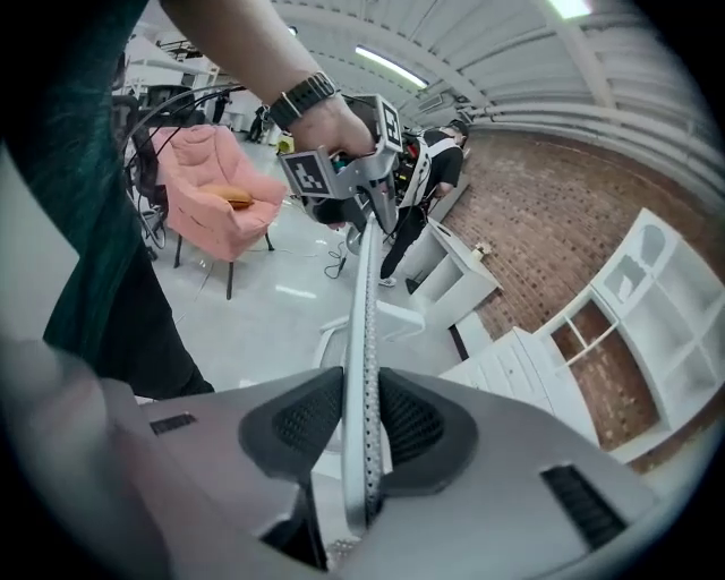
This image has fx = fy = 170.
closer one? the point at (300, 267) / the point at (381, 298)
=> point at (300, 267)
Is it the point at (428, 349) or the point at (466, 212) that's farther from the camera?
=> point at (466, 212)
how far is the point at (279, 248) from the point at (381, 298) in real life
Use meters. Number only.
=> 1.06
